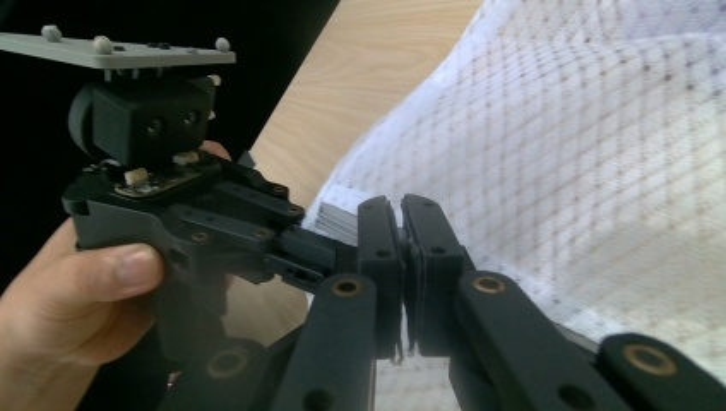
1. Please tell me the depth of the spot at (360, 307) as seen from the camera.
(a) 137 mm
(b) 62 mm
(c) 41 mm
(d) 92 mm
(b)
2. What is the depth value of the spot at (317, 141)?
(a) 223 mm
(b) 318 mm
(b)
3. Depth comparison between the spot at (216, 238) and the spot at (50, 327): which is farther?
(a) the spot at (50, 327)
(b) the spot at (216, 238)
(a)
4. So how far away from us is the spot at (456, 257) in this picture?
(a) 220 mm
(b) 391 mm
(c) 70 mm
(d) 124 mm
(c)
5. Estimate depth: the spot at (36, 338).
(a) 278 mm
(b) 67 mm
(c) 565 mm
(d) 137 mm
(d)
